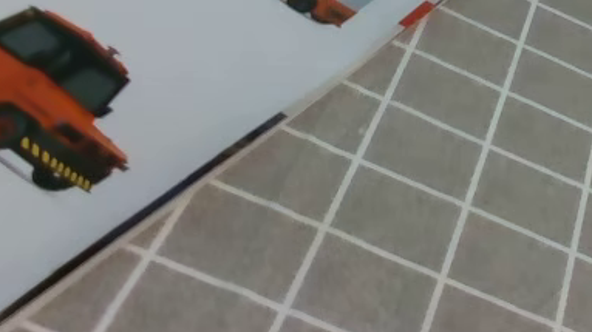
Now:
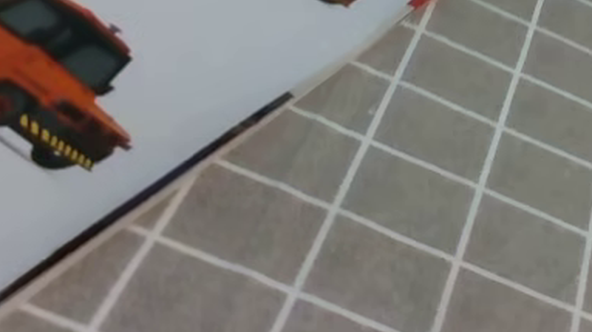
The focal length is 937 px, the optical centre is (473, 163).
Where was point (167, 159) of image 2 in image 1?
[163, 180]
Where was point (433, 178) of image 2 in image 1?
[420, 196]
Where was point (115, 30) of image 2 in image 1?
[113, 52]
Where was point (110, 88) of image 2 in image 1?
[108, 110]
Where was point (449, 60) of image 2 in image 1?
[437, 79]
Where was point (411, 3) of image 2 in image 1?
[402, 23]
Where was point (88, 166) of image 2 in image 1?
[87, 187]
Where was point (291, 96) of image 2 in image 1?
[284, 116]
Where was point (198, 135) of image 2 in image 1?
[193, 155]
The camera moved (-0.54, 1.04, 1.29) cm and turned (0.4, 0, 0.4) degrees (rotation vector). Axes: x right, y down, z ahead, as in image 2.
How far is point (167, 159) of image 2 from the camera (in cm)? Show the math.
Match in image 1: (163, 180)
Lens distortion: small
Corrected for the turn = (163, 180) rotated by (-0.4, 0, -0.4) degrees = (163, 189)
Disparity in y = 189 - 159 = 30 px
Pixels from centre = 189 - 163 = 26 px
Depth = (focal length * move down - pixels from centre * move ahead) / disparity = (937 * 1.04 - 26 * 1.29) / 30 = (974.48 - 33.54) / 30 = 940.94 / 30 = 31.4 cm
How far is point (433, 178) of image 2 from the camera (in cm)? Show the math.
Match in image 1: (420, 196)
Lens distortion: small
Corrected for the turn = (420, 196) rotated by (-0.4, 0, -0.4) degrees = (420, 203)
Disparity in y = 203 - 178 = 25 px
Pixels from centre = 203 - 163 = 40 px
Depth = (focal length * move down - pixels from centre * move ahead) / disparity = (937 * 1.04 - 40 * 1.29) / 25 = (974.48 - 51.6) / 25 = 922.88 / 25 = 36.9 cm
